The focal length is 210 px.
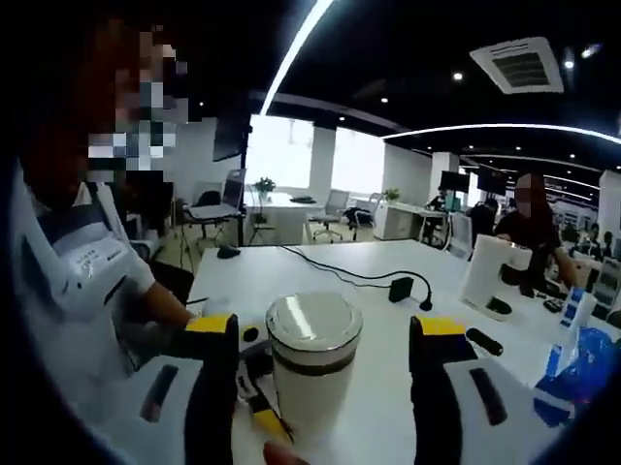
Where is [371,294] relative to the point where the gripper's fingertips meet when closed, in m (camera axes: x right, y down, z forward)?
(0.136, 0.145, 0.435)

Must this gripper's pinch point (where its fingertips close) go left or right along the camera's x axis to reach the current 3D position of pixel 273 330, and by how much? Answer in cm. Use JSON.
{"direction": "left", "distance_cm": 3.8}

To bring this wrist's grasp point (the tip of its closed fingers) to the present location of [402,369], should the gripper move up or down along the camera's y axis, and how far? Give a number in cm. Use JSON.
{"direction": "down", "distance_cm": 20.4}

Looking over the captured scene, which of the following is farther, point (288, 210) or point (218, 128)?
point (288, 210)

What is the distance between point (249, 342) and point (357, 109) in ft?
15.881

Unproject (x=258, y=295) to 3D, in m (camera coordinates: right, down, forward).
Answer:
(-0.164, 0.184, 0.502)

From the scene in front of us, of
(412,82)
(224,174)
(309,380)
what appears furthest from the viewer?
(224,174)

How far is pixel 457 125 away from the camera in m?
3.299

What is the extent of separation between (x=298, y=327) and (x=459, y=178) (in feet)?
14.487

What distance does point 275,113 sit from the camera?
4518 millimetres

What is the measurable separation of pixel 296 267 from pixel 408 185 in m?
6.031

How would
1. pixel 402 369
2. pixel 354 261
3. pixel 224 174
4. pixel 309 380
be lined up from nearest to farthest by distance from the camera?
pixel 309 380 < pixel 402 369 < pixel 354 261 < pixel 224 174

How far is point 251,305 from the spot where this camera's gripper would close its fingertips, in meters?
0.397

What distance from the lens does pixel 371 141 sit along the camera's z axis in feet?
18.389

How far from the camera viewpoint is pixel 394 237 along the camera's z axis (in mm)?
3983

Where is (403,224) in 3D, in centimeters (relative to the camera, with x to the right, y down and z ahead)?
(169.6, -4.7, 397.9)

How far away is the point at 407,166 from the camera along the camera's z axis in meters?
5.757

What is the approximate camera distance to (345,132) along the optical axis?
531.7cm

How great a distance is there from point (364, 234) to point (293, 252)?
10.969 ft

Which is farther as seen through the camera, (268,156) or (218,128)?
(268,156)

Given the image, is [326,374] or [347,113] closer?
[326,374]

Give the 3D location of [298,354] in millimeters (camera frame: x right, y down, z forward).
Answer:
(-12, 69, 95)

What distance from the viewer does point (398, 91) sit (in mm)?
3016

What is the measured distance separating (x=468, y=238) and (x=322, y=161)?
13.758 feet

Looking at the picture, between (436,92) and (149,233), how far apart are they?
5.114m

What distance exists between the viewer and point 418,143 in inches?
213.74

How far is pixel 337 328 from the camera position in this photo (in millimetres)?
104
